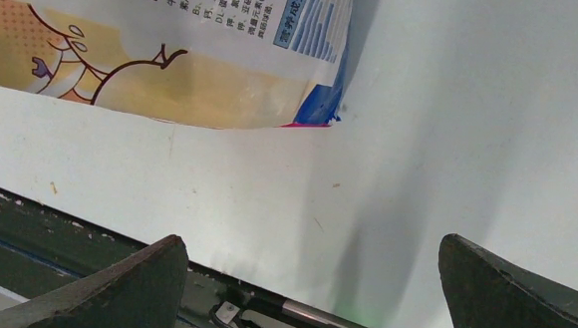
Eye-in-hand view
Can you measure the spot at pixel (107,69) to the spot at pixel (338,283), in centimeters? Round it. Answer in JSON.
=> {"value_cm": 27}
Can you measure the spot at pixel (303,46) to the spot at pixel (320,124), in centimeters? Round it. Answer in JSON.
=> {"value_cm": 9}
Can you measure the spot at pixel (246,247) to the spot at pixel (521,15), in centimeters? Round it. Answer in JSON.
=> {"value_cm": 28}
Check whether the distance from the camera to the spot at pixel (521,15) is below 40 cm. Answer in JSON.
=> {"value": true}
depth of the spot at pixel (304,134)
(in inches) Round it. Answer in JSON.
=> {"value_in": 14}
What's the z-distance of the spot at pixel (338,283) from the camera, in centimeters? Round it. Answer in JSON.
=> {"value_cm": 37}
